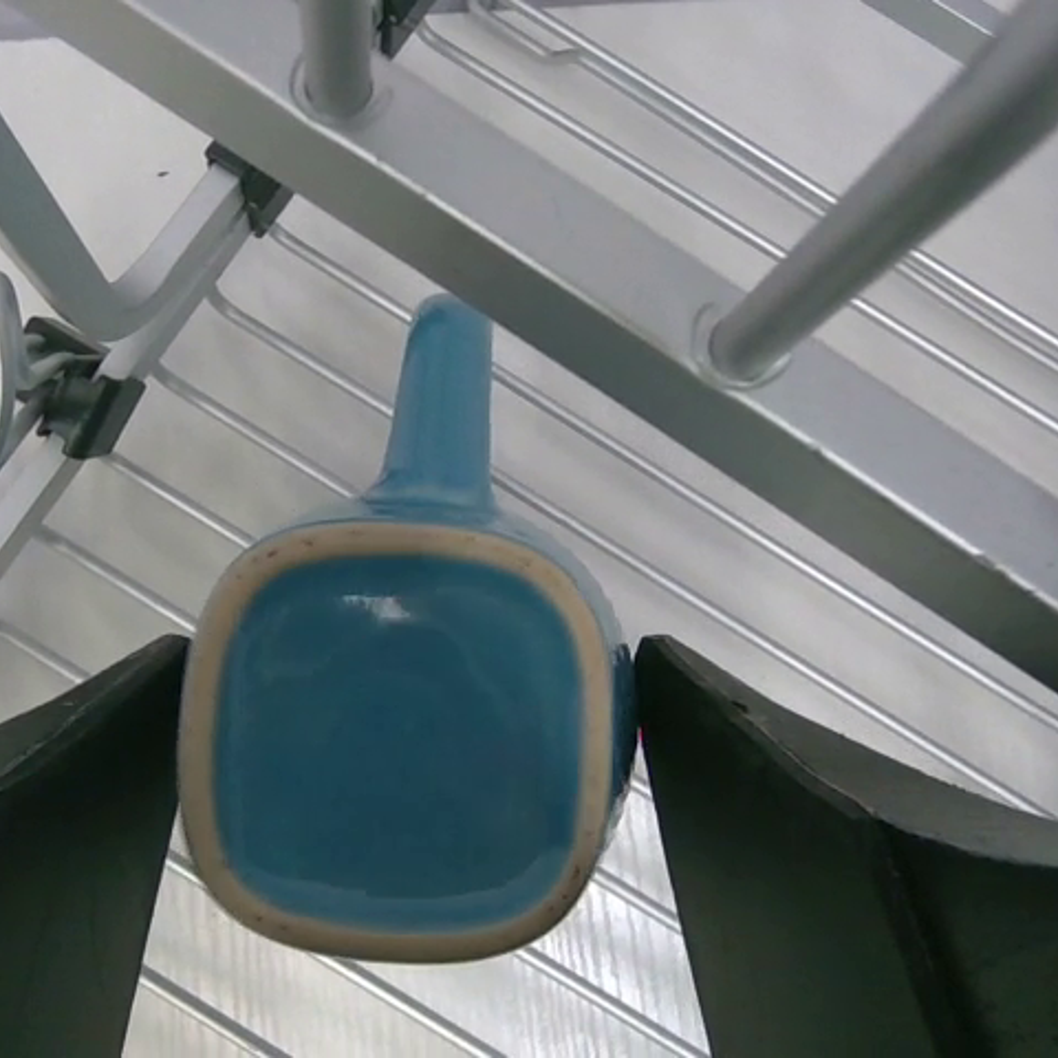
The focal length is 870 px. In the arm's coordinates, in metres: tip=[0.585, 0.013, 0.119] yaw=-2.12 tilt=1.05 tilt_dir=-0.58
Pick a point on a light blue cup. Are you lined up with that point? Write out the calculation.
Light blue cup: pixel (400, 761)
Going straight down, the gripper lands at: (414, 653)
Gap right in the image ≈ -0.003 m
Gap up in the image ≈ -0.014 m
Image right, in the arm's axes = (cos(yaw), sin(yaw)) = (cos(-2.12), sin(-2.12)) = (-0.522, -0.853)
Image up, in the arm's axes = (-sin(yaw), cos(yaw)) = (0.853, -0.522)
Move = gap right × image right + gap up × image up = -0.003 × (-0.522, -0.853) + (-0.014) × (0.853, -0.522) = (-0.010, 0.010) m
New position = tip + move = (0.585, 0.013) + (-0.010, 0.010) = (0.575, 0.023) m
Distance to move = √((-0.010)² + 0.010²) = 0.014 m
Lined up (within 0.02 m)? 0.014 < 0.02, so yes
